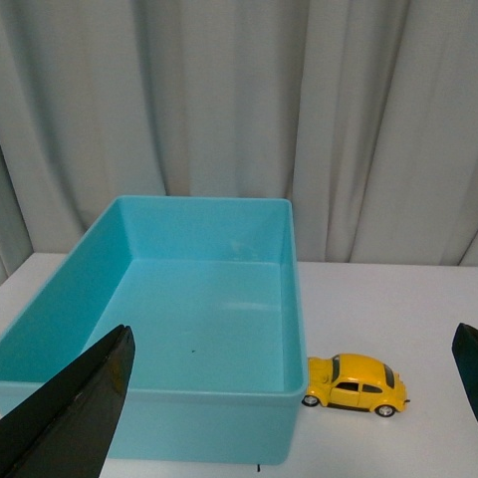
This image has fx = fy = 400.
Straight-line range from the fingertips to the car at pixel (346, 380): 285 millimetres.
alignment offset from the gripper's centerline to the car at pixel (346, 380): Right 77 millimetres / down 215 millimetres.
